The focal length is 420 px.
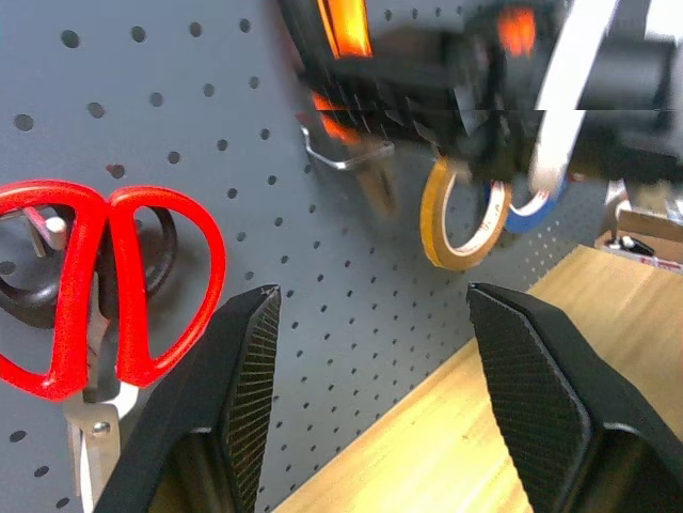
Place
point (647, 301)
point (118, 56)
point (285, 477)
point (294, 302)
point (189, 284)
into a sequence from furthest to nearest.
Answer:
point (647, 301) → point (285, 477) → point (294, 302) → point (189, 284) → point (118, 56)

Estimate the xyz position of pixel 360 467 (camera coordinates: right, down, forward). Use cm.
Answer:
(1.5, 16.7, 33.6)

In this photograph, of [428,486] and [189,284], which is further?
[428,486]

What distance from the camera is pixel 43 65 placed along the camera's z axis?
5.44 inches

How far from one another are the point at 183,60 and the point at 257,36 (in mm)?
36

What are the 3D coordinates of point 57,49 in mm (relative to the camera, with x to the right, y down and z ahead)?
(-95, -70, 139)

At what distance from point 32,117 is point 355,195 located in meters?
0.16

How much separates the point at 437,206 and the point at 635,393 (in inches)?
9.39

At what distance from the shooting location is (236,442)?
6.5 cm

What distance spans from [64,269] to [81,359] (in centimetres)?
3.2

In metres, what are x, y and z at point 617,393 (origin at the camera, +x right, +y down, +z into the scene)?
(0.043, 0.021, 0.064)

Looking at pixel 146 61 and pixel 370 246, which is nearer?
pixel 146 61

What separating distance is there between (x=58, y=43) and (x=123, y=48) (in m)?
0.02

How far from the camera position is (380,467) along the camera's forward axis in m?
0.34

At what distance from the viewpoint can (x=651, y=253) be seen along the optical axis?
0.89 metres

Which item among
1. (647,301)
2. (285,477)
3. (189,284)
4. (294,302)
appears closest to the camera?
(189,284)

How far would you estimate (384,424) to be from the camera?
1.204ft

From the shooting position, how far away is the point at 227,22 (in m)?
0.17

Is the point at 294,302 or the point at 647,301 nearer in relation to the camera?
the point at 294,302

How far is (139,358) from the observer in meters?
0.16

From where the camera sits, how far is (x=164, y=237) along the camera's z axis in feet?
0.55

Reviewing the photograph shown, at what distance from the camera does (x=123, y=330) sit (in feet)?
0.50

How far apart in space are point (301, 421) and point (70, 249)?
0.681ft
